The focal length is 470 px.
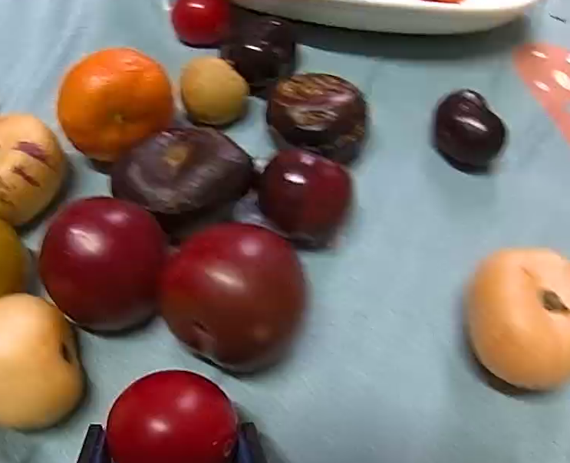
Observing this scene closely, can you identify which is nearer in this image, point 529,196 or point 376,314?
point 376,314

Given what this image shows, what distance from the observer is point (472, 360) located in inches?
5.45

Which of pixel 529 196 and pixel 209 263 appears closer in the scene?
pixel 209 263

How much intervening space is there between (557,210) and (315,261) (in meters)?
0.110

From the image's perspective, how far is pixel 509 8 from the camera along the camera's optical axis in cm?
19.9

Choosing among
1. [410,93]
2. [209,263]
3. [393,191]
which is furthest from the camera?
[410,93]

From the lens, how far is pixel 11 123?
0.152 m

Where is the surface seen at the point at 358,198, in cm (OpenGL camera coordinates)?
(2.7, 1.2, -17.1)

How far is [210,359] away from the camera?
0.134m

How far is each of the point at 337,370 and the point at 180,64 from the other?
0.158 meters

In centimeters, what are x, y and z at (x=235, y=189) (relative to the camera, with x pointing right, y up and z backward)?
(-1.6, 1.4, -15.3)

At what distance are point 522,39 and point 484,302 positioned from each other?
20.3 centimetres

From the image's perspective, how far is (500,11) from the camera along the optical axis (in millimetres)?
198

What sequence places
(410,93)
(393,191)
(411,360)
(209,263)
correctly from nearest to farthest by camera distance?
(209,263), (411,360), (393,191), (410,93)

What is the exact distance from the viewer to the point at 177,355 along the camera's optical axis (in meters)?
0.134

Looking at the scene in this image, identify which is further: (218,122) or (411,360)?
(218,122)

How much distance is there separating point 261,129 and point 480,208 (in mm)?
91

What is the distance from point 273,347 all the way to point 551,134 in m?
0.174

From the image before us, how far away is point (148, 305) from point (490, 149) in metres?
0.139

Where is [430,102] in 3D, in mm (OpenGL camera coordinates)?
(67, 59, -202)

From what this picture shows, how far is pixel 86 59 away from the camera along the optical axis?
0.528ft

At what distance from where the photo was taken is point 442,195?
17.5cm

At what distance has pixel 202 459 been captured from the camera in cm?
9.7
